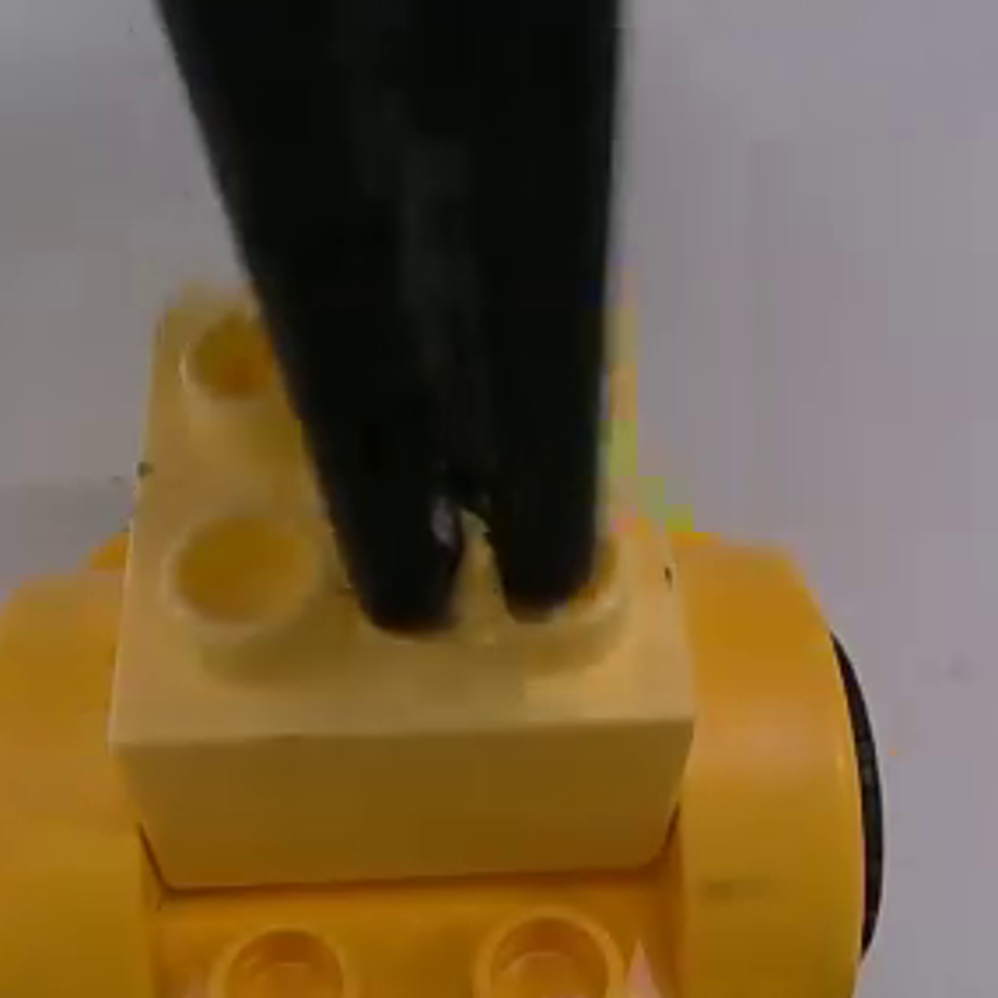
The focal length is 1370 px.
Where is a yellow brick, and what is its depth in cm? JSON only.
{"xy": [407, 793], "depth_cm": 7.5}
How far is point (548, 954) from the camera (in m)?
0.083
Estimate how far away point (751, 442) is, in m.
0.138
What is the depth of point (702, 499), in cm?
13.3
